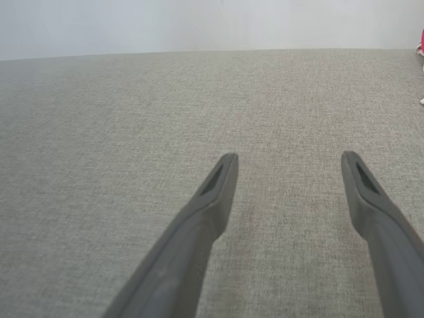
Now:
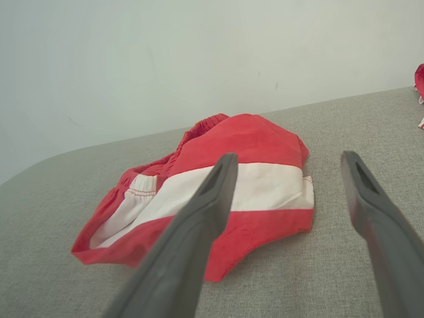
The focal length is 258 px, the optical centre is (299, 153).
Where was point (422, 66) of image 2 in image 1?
out of view
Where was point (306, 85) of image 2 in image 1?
[282, 26]
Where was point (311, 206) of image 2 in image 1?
hidden
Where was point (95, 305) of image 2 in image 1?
out of view
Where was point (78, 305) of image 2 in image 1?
out of view
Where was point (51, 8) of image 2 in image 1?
out of view
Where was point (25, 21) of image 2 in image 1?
out of view
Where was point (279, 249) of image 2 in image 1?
hidden
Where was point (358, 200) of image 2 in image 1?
on the gripper
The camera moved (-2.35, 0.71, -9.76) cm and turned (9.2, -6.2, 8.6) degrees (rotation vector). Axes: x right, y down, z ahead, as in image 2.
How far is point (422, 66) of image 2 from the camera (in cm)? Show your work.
In image 1: out of view, so can't triangulate
Depth: about 37.0 cm
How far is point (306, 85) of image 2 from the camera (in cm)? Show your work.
In image 1: (282, 26)
Lens distortion: small
With the camera's turn undone = (282, 26) rotated by (-9.2, 6.2, -8.6) degrees = (295, 76)
Shift in x = 295 - 306 = -11 px
Pixels from centre = 295 - 299 = -4 px
Depth = (focal length * move right - pixels from centre * move ahead) / shift = (258 * (-2.35) - (-4) * (-9.76)) / (-11) = (-606.3 - 39.04) / (-11) = -645.34 / (-11) = 58.7 cm
